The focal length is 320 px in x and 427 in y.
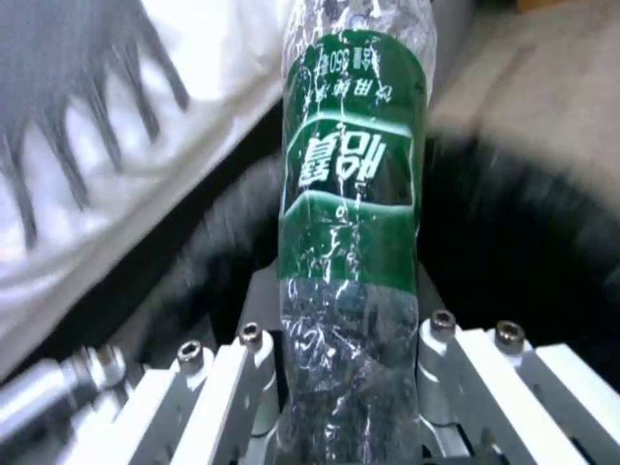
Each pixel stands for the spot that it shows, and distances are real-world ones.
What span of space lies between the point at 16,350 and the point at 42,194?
150mm

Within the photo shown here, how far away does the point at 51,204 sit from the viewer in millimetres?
367

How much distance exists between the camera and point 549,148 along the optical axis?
603mm

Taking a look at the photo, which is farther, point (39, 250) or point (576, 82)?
point (576, 82)

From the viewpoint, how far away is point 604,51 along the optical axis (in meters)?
0.716

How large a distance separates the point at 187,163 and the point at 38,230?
18.3 centimetres

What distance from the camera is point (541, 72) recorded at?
30.52 inches

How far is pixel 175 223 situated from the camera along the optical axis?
1.666ft

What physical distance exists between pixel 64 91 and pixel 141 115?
0.266 ft

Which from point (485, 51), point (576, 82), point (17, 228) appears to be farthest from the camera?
point (485, 51)

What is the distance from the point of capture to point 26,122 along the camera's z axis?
352mm

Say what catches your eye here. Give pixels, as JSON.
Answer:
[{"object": "green bottle", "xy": [351, 193]}]

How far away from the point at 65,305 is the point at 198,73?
292 mm

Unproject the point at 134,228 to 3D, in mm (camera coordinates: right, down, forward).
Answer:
(-248, 0, 447)

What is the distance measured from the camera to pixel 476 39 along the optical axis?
1052mm

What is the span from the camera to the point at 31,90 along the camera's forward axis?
13.91 inches

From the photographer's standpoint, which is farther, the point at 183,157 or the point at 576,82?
the point at 576,82

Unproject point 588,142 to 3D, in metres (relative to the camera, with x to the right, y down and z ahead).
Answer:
(0.503, -0.117, 0.570)
